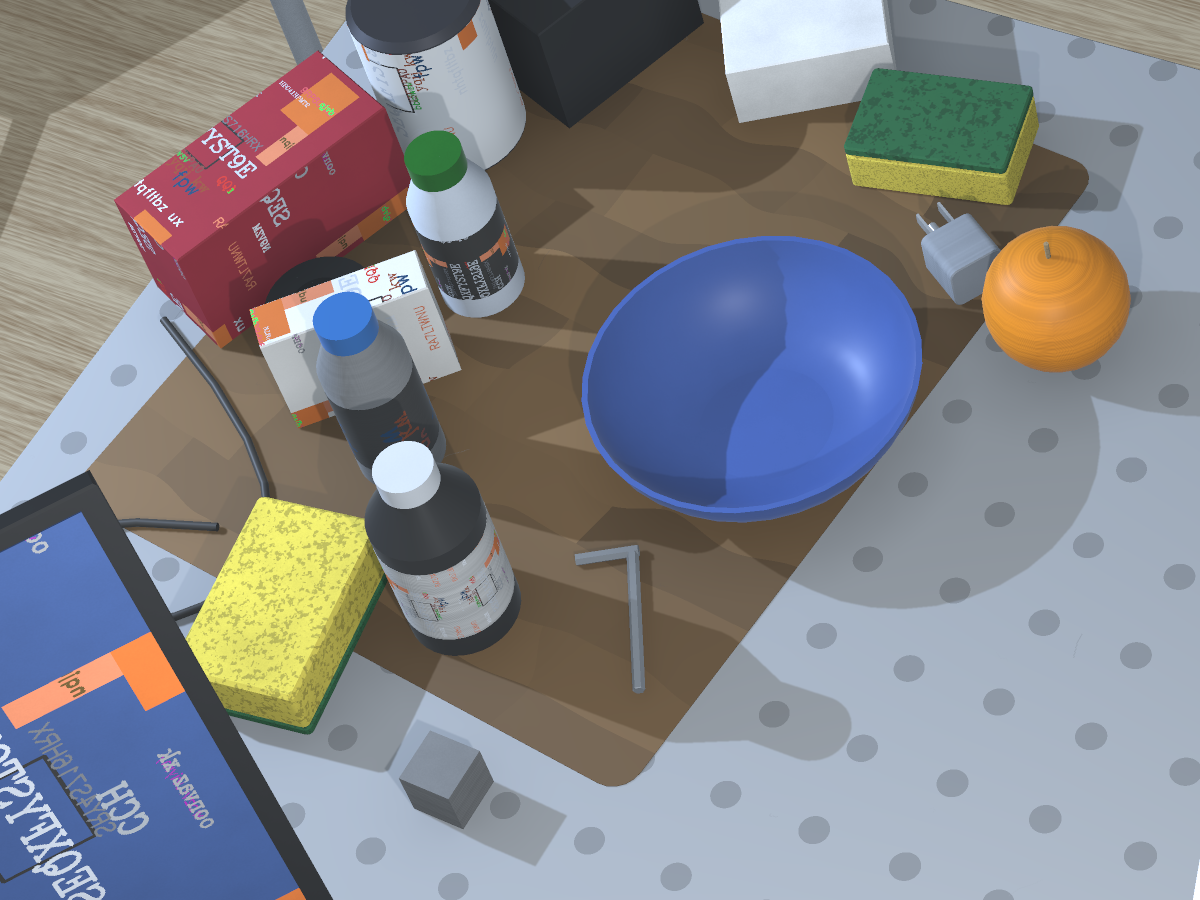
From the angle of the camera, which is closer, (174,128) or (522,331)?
(522,331)

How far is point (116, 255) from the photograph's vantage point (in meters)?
3.24

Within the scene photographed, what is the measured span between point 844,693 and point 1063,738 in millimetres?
108

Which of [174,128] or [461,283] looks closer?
[461,283]

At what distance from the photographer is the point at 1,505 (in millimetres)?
1847

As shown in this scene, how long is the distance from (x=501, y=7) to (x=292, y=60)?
1493 millimetres

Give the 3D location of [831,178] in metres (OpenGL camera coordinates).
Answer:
(0.122, 0.143, -1.856)

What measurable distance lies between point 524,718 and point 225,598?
16.3 centimetres

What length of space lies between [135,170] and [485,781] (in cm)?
172.5

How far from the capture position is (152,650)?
1269 millimetres

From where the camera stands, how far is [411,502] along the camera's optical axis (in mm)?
1647

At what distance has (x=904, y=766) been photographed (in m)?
1.64

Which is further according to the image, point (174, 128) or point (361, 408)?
point (174, 128)

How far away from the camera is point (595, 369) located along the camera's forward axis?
5.765 feet

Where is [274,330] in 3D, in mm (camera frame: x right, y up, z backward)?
(-165, 61, -1783)

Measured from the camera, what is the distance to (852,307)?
1.77 metres

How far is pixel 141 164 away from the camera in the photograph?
10.843ft

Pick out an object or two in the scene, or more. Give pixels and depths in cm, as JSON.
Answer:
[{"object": "hex key", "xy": [633, 603], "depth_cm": 171.7}, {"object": "sponge", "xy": [942, 136], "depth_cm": 181.4}]
